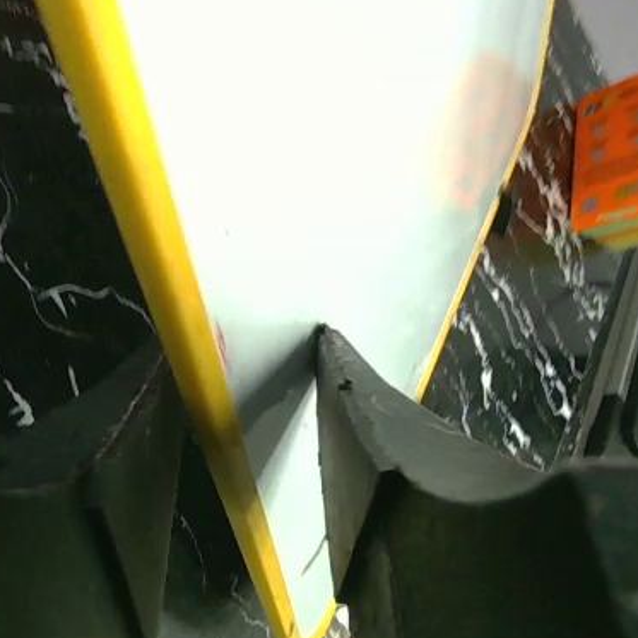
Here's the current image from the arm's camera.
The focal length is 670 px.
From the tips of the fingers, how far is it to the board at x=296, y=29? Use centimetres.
around 7.0 cm
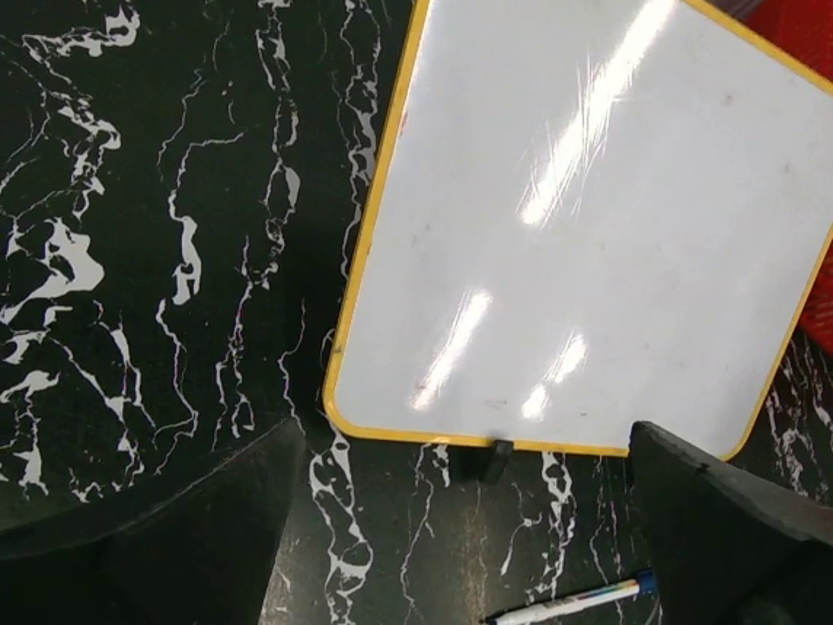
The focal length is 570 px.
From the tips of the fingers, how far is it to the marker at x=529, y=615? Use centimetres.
around 26.2 cm
